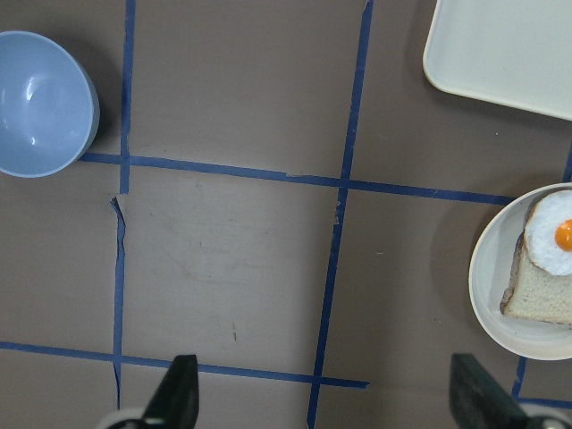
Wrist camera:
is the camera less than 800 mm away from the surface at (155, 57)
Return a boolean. True
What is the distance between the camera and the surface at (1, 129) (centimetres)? Approximately 42.8 cm.
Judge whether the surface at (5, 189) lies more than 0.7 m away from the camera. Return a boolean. False
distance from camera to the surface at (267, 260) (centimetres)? About 47.1 cm from the camera.
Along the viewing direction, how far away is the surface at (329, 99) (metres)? It's 0.438 m away.
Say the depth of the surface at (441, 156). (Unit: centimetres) Maybe 44.8 cm.
